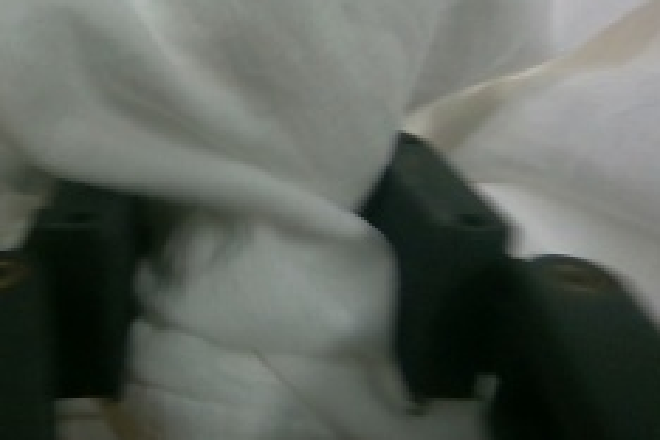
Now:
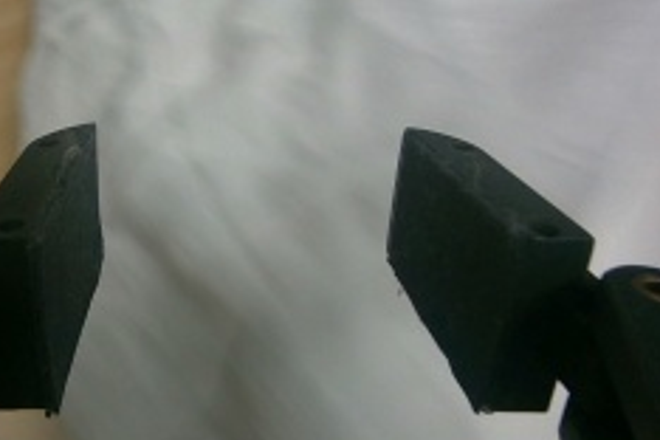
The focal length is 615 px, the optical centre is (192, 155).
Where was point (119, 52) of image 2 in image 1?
out of view
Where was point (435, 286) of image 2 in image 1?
on the gripper
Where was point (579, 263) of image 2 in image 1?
on the gripper
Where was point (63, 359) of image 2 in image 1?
on the gripper
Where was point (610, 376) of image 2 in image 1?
on the gripper
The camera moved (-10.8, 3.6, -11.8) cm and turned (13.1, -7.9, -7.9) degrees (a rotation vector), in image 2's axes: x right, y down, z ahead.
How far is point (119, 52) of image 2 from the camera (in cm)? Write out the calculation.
Same point in image 1: out of view, so can't triangulate
Depth ≈ 27.0 cm
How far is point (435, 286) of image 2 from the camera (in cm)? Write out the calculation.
Same point in image 1: it moves with the camera, so can't triangulate
Depth ≈ 9.1 cm
